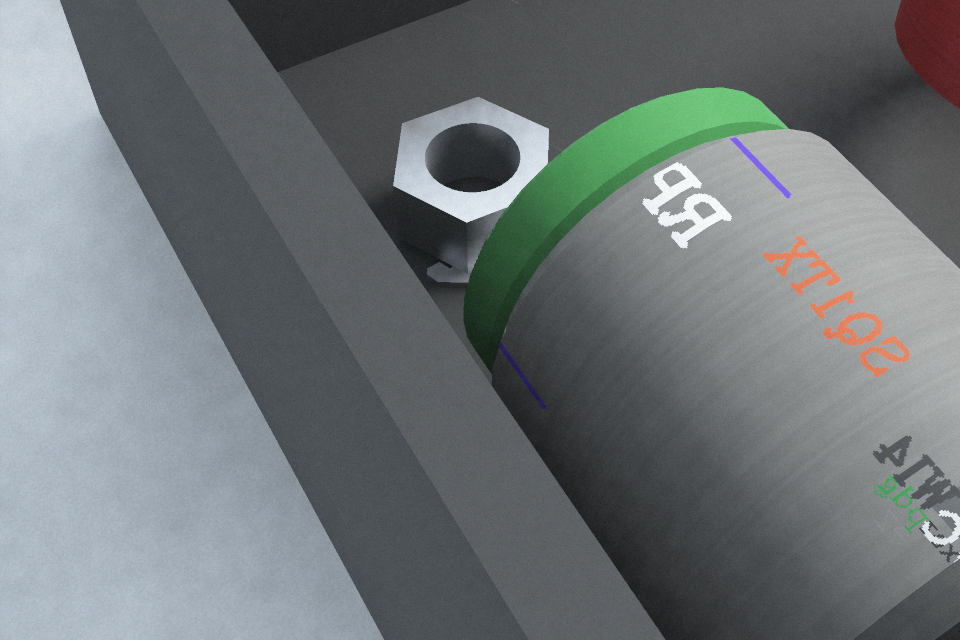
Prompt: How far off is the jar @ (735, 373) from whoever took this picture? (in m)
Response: 0.198 m

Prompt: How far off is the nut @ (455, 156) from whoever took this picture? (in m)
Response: 0.326 m

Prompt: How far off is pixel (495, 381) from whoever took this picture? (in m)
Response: 0.240 m

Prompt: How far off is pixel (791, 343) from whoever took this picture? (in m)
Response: 0.196 m

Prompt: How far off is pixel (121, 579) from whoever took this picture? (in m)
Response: 0.270 m

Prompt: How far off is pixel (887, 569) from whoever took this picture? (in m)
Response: 0.178 m

